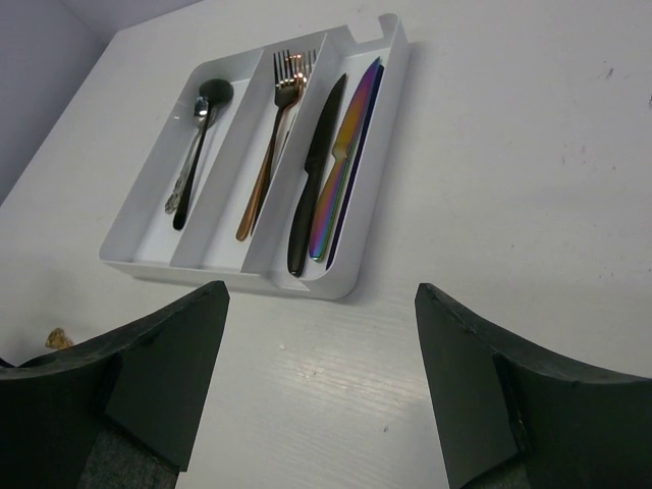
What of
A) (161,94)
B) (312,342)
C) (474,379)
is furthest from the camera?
(161,94)

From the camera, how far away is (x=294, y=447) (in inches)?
9.89

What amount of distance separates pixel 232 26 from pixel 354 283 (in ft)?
1.54

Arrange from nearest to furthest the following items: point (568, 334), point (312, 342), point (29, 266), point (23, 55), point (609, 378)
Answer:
point (609, 378)
point (568, 334)
point (312, 342)
point (29, 266)
point (23, 55)

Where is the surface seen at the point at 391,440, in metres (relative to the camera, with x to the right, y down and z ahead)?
(0.033, 0.115, 0.229)

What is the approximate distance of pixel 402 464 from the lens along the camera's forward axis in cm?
22.1

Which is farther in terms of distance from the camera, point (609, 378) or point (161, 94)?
point (161, 94)

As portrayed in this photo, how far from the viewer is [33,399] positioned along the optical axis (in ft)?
0.18

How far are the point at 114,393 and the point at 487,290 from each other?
217mm

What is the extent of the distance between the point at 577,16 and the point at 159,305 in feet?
1.40

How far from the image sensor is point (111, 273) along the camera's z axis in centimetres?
42.1

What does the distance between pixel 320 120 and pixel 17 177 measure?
2.065 ft

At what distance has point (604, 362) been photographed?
20.2 cm

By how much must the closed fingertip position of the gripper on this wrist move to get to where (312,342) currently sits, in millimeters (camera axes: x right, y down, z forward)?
(-10, 52, 131)

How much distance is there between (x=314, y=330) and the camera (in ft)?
0.93

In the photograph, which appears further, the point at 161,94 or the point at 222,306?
the point at 161,94

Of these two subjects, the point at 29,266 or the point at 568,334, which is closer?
the point at 568,334

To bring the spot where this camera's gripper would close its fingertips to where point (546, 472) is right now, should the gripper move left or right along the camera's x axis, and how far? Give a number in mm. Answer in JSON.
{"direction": "right", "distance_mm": 40}

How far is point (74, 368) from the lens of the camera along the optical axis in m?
0.07

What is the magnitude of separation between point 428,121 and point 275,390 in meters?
0.24

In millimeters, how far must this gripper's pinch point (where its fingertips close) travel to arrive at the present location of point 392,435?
129

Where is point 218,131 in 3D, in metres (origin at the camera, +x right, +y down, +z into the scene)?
(-0.131, -0.124, 0.450)

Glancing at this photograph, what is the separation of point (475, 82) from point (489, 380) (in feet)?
1.00

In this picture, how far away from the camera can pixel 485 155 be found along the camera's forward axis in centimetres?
29.0

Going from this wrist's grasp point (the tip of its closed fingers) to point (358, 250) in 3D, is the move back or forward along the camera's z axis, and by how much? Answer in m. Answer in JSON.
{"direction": "forward", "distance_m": 0.135}

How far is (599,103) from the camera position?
269 millimetres

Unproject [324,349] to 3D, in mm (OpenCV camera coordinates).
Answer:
(-7, 74, 274)
